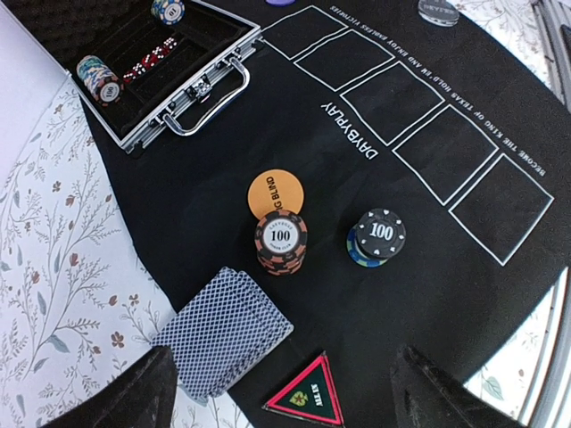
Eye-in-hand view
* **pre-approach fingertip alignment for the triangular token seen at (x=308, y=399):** 2.0 centimeters right, then 13.8 centimeters down.
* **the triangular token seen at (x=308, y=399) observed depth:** 20.9 centimeters.
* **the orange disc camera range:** 26.4 centimeters.
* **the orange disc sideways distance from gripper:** 0.6 centimeters left.
